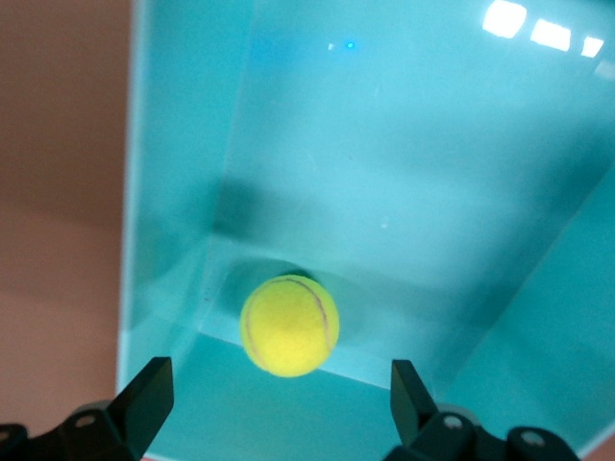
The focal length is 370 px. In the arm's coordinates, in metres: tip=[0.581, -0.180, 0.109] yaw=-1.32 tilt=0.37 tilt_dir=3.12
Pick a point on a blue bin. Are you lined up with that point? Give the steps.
Blue bin: at (404, 173)
Going straight down, the gripper lands at: (308, 248)
Error right in the image ≈ 0.059 m
Error up in the image ≈ 0.056 m
Image right, in the arm's axes = (cos(yaw), sin(yaw)) = (cos(-1.32), sin(-1.32)) = (0.248, -0.969)
Image up, in the arm's axes = (-sin(yaw), cos(yaw)) = (0.969, 0.248)
Move = error right × image right + error up × image up = 0.059 × (0.248, -0.969) + 0.056 × (0.969, 0.248) = (0.069, -0.043) m
Target = tip + move = (0.581, -0.180) + (0.069, -0.043) = (0.650, -0.223) m
Length of the move = √(0.069² + (-0.043)²) = 0.081 m
Lined up (within 0.02 m)? 0.081 ≥ 0.02, so no
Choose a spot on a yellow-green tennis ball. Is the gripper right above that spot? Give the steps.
Yellow-green tennis ball: at (288, 324)
Going straight down, the gripper lands at: (308, 248)
Error right in the image ≈ -0.008 m
Error up in the image ≈ -0.027 m
Image right, in the arm's axes = (cos(yaw), sin(yaw)) = (cos(-1.32), sin(-1.32)) = (0.248, -0.969)
Image up, in the arm's axes = (-sin(yaw), cos(yaw)) = (0.969, 0.248)
Move = error right × image right + error up × image up = -0.008 × (0.248, -0.969) + (-0.027) × (0.969, 0.248) = (-0.028, 0.001) m
Target = tip + move = (0.581, -0.180) + (-0.028, 0.001) = (0.553, -0.179) m
Length of the move = √((-0.028)² + 0.001²) = 0.028 m
Lined up (within 0.02 m)? 0.028 ≥ 0.02, so no
